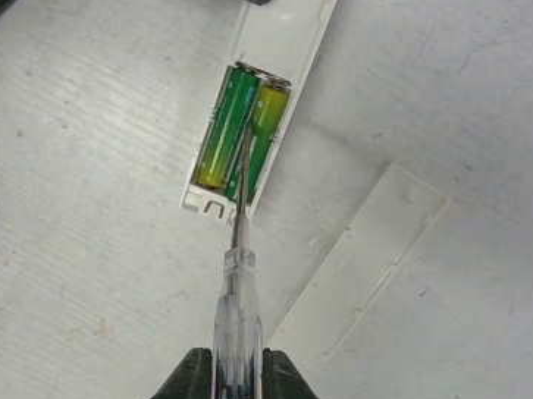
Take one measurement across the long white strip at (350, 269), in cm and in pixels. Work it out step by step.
Real size ≈ 2.8 cm
Edge pixels: (327, 253), (379, 289)
Size in the image = √((379 - 327)² + (289 - 253)²) = 63 px
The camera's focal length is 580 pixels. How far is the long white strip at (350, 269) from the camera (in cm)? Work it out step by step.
Depth = focal length × real size / size in the image = 580 × 2.8 / 63 = 25.8 cm
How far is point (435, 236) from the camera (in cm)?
23.9
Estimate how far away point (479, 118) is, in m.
0.22
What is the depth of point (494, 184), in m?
0.23
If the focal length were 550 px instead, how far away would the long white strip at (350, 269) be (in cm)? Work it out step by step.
Depth = focal length × real size / size in the image = 550 × 2.8 / 63 = 24.4 cm
